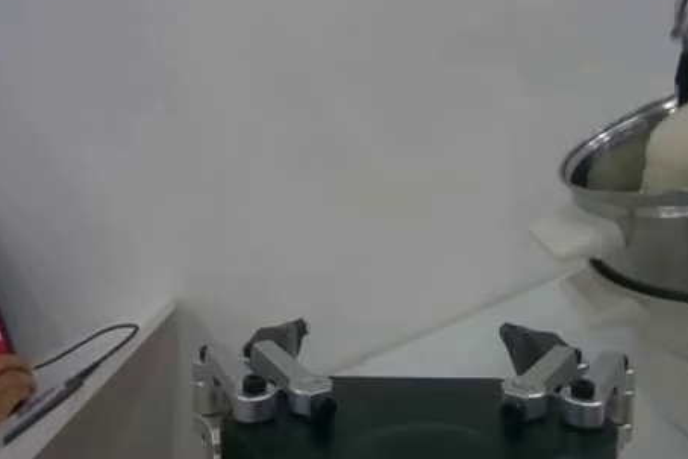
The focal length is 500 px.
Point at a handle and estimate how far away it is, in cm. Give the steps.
Pixel: (576, 235)
Opposite edges: (544, 247), (610, 219)
Size in pixels = sqrt((610 - 544)**2 + (247 - 219)**2) = 72 px
Real size ~ 4.9 cm
Depth = focal length * real size / size in pixels = 500 * 4.9 / 72 = 34.0 cm
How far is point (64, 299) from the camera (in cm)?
72.9
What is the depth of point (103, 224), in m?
0.701
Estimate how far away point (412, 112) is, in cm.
66.4
